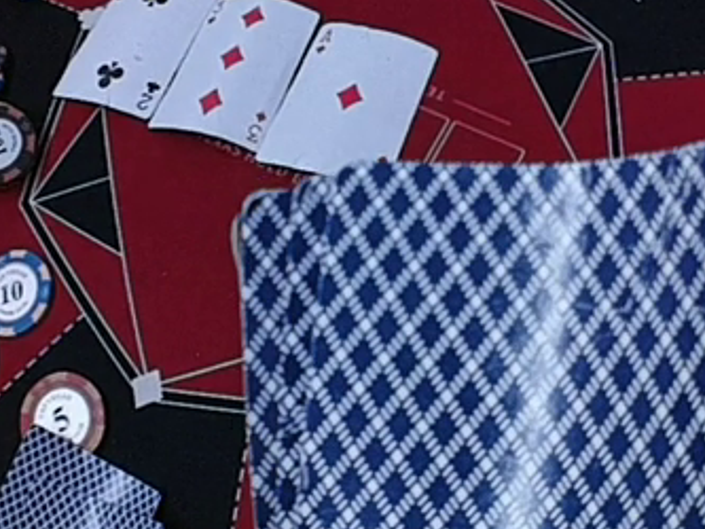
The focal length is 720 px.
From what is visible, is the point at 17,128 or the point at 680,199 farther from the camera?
the point at 17,128

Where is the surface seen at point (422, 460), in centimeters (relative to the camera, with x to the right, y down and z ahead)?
(0.6, 1.7, 6.2)

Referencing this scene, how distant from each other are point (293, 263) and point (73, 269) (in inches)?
10.29

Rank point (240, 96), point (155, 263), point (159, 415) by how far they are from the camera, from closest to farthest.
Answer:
1. point (159, 415)
2. point (155, 263)
3. point (240, 96)

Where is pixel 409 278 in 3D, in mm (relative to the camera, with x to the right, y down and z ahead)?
(5, 1, 65)

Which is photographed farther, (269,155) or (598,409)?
(269,155)

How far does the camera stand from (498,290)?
0.062 metres

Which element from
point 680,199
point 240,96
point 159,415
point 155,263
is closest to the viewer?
point 680,199

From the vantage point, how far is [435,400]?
6.2 centimetres

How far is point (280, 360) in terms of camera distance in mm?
70

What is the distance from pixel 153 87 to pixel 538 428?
0.315m

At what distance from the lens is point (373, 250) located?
0.220 ft

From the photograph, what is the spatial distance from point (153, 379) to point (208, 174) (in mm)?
94

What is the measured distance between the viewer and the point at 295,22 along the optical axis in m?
0.342

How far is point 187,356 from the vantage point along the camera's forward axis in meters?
0.286

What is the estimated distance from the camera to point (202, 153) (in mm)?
321

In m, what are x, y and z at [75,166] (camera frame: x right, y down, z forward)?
(-0.132, -0.044, 0.324)

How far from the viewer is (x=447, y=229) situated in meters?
0.065

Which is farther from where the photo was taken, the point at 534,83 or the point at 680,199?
the point at 534,83

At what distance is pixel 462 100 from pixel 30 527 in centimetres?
26.2

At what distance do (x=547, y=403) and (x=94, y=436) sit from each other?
0.251m

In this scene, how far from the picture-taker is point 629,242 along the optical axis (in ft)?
0.190

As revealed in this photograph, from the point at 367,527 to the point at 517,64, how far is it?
30.3 centimetres
